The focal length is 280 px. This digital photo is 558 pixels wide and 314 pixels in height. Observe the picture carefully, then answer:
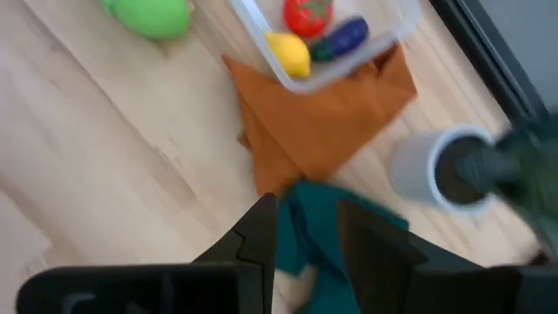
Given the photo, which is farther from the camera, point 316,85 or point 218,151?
point 218,151

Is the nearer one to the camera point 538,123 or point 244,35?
point 538,123

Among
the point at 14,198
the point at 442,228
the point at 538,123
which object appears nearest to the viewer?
the point at 538,123

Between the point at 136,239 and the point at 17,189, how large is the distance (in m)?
0.125

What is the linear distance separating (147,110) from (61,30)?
11.6cm

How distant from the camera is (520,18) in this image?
38.6cm

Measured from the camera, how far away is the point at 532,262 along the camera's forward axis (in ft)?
1.323

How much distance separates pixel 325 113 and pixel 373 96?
5.7cm

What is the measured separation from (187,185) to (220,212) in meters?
0.048

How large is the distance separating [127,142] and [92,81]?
72 mm

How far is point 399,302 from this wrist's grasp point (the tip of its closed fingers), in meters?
0.051

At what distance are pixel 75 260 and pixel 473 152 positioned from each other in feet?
1.414

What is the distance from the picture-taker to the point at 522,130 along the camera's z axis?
0.778 feet

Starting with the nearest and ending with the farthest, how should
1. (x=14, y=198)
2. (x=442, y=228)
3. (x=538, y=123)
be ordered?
(x=538, y=123)
(x=14, y=198)
(x=442, y=228)

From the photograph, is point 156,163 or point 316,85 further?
point 156,163

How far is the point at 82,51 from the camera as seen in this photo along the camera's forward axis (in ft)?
0.962

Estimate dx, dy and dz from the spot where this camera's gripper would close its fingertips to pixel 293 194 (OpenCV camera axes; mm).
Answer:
(6, 16, 178)

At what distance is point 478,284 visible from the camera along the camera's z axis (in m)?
0.042

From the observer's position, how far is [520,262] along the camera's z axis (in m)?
0.400

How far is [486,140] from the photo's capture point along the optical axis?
0.305m

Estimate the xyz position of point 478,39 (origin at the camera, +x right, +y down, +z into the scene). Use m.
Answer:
(0.265, -0.158, 0.369)

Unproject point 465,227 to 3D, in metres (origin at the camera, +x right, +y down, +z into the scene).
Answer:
(0.256, 0.092, 0.382)

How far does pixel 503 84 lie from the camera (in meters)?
0.380

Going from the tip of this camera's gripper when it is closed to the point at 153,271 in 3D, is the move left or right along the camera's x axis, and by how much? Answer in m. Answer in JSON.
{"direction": "left", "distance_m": 0.026}

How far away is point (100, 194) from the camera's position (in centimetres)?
29.8

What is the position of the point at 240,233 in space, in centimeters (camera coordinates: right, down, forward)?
(-1.0, 1.9, 7.3)

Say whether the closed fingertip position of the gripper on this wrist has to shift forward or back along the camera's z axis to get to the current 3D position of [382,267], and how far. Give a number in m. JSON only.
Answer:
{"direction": "back", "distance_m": 0.039}
